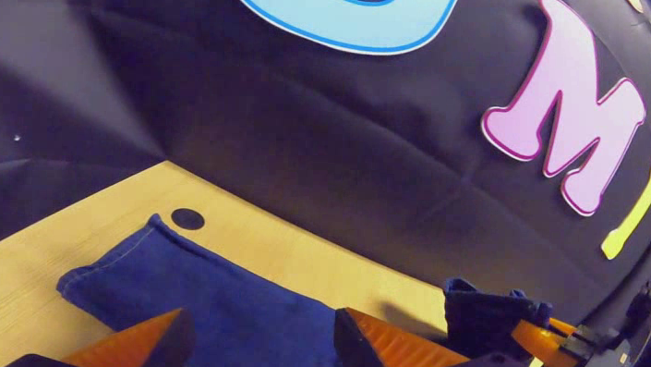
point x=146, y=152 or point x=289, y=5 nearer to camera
point x=289, y=5
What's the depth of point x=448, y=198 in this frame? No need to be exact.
about 42 centimetres
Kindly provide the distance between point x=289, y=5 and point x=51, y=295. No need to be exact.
about 45 centimetres
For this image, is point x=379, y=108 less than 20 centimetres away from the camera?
no
